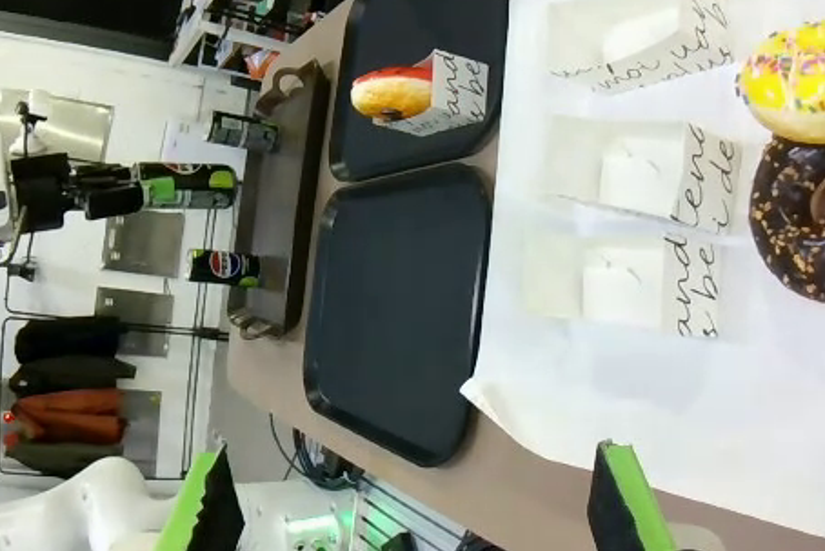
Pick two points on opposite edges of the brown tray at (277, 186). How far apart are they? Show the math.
Actual span ~ 41.4 cm
Opposite edges: (260, 335), (294, 70)
Apparent span = sqrt((294 - 260)**2 + (335 - 70)**2) = 267 px
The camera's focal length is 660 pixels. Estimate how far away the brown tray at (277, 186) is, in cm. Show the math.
Distance = focal length * actual span / apparent span = 660 * 41.4 / 267 = 102.3 cm
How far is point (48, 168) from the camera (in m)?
0.601
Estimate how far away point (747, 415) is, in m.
0.306
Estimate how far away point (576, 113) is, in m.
0.435
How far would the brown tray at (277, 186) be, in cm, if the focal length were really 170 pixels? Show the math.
Distance = focal length * actual span / apparent span = 170 * 41.4 / 267 = 26.4 cm
